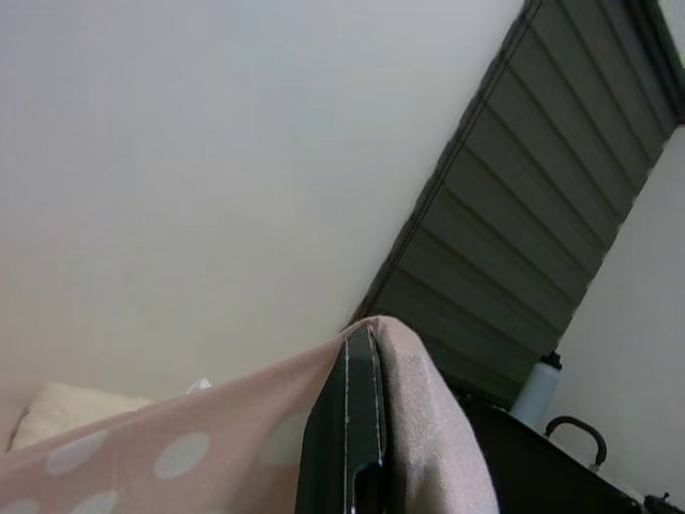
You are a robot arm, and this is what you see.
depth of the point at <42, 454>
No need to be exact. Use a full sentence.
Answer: Seen from the camera, the point at <42, 454> lies at a depth of 13 centimeters.
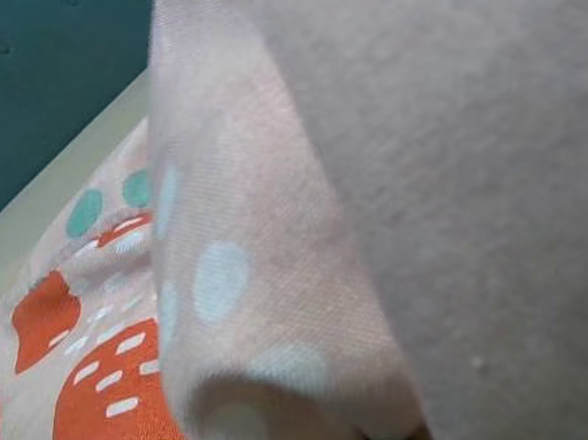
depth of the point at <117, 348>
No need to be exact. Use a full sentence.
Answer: Seen from the camera, the point at <117, 348> lies at a depth of 12 centimeters.
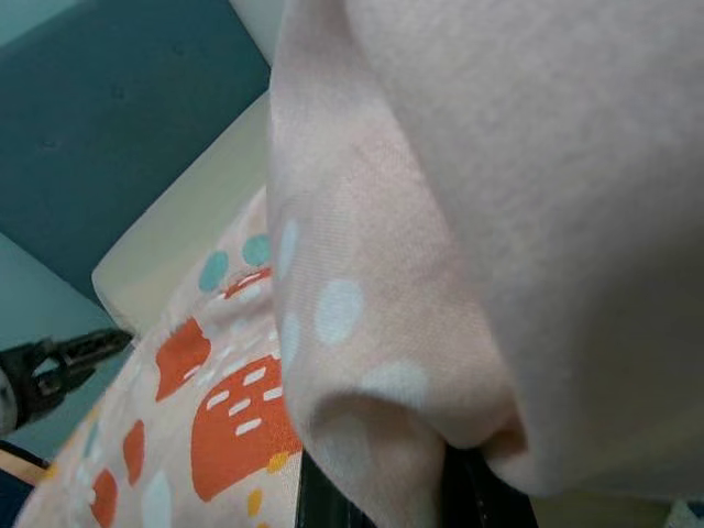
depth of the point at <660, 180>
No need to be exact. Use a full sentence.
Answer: Seen from the camera, the point at <660, 180> lies at a depth of 5 centimeters.
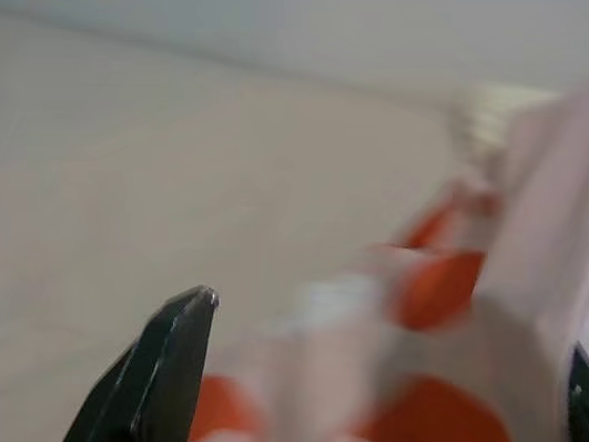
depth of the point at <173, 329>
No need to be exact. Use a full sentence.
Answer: Seen from the camera, the point at <173, 329> lies at a depth of 9 centimeters.
